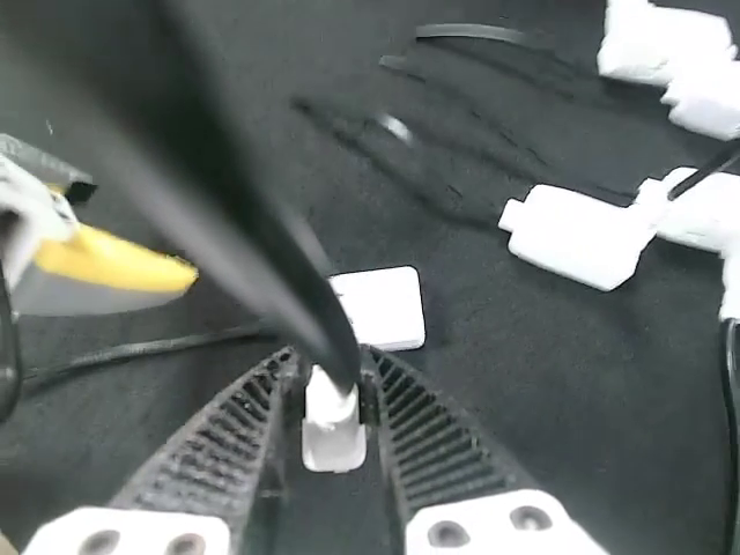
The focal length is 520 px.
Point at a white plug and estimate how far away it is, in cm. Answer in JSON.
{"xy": [333, 437], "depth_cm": 11.8}
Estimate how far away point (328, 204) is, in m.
0.25
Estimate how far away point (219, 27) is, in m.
0.28
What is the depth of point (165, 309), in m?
0.23
